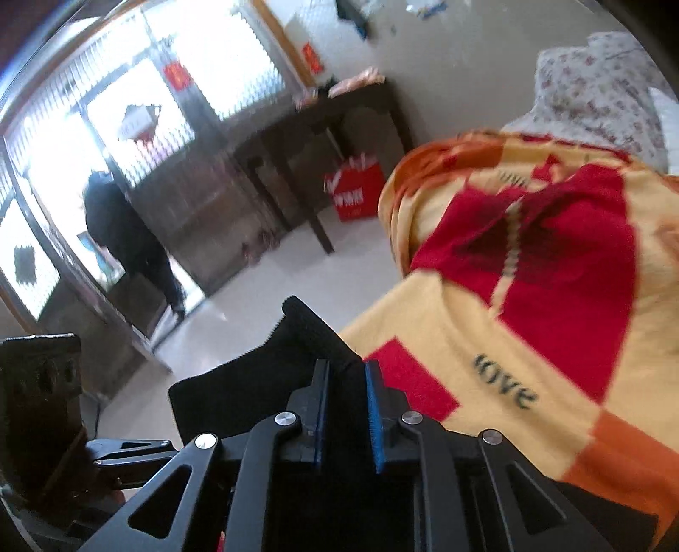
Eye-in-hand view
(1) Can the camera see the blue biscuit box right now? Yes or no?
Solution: no
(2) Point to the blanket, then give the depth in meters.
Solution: <530, 339>, 0.15 meters
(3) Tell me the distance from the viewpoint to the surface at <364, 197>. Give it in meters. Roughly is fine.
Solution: I'd estimate 1.46 meters.
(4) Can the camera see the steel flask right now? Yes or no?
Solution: no
